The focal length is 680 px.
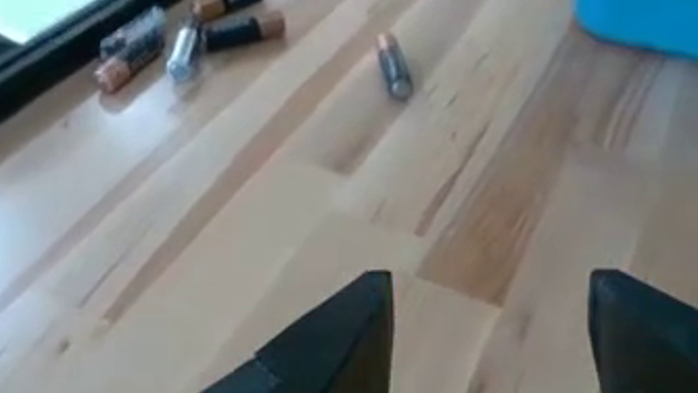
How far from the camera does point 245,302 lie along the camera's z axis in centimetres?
27.8

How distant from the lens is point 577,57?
39.3cm

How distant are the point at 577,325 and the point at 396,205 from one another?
9.8 centimetres

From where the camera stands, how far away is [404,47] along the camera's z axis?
0.411 m

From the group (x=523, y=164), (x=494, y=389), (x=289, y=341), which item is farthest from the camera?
(x=523, y=164)

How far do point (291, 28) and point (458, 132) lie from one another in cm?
14.5

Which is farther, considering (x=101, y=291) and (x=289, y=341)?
(x=101, y=291)

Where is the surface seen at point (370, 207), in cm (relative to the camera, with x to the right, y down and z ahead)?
(1.1, 0.5, 31.1)

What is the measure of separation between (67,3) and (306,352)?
0.933m

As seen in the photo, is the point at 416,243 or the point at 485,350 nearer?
the point at 485,350

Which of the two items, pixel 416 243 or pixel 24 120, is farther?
pixel 24 120

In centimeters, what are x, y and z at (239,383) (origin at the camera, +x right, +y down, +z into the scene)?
(-1.1, 1.9, 7.0)

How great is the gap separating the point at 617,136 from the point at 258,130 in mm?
187

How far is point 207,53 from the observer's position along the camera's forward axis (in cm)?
41.5

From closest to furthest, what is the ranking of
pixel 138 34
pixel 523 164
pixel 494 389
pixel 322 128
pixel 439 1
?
1. pixel 494 389
2. pixel 523 164
3. pixel 322 128
4. pixel 138 34
5. pixel 439 1

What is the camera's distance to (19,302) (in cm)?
28.6

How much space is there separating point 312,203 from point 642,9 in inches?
8.75

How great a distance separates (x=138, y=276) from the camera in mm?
291

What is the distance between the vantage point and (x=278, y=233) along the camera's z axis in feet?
0.997

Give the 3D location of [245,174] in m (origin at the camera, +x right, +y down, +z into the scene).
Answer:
(-0.048, -0.011, 0.334)

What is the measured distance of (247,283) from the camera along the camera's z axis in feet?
0.932

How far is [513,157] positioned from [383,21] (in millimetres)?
152

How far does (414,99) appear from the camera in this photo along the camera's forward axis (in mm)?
372
